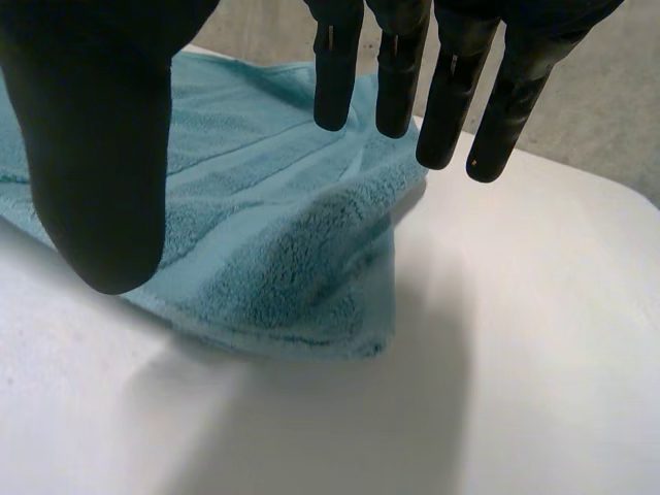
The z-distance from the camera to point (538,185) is 0.481 meters.
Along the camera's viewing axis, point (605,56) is 0.539 meters out.
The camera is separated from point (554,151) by 0.608 meters.
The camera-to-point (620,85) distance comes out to 0.548 meters.
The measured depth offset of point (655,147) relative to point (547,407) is 0.405 meters.
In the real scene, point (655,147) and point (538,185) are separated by 0.236 meters, point to point.
